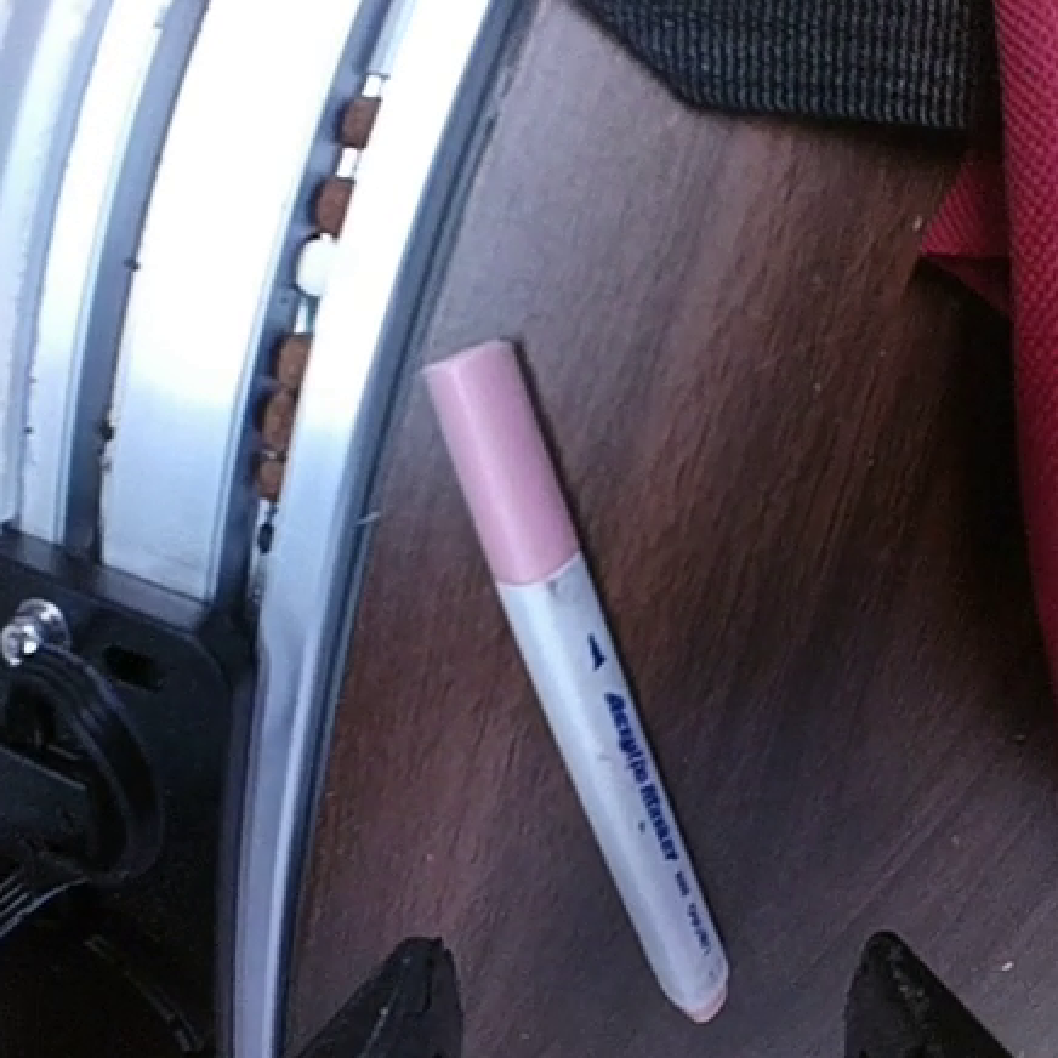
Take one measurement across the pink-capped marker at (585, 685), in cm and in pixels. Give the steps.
True size ≈ 1.2 cm
Opposite edges: (540, 701), (623, 672)
Size in the image = sqrt((623 - 540)^2 + (701 - 672)^2) = 88 px
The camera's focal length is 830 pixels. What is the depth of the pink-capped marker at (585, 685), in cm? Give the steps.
Depth = focal length * true size / size in the image = 830 * 1.2 / 88 = 11.3 cm
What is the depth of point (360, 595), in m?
0.12
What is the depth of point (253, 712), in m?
0.12
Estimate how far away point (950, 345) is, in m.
0.11
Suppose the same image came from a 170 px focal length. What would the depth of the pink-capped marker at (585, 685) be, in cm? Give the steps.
Depth = focal length * true size / size in the image = 170 * 1.2 / 88 = 2.3 cm
